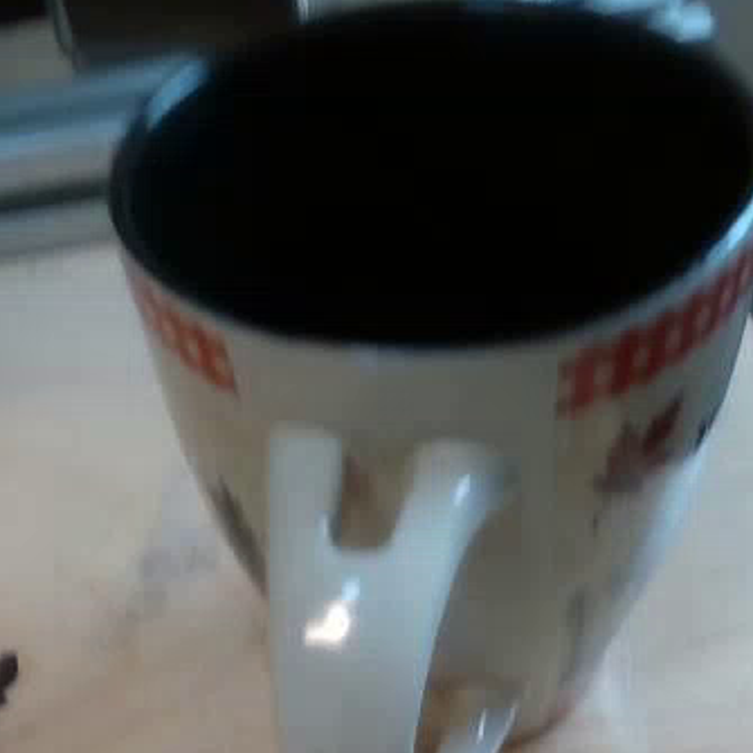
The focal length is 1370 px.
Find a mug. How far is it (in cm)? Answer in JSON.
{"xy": [443, 239], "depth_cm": 22.3}
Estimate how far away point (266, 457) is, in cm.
16.2
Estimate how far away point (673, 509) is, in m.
0.190
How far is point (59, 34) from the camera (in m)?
0.401
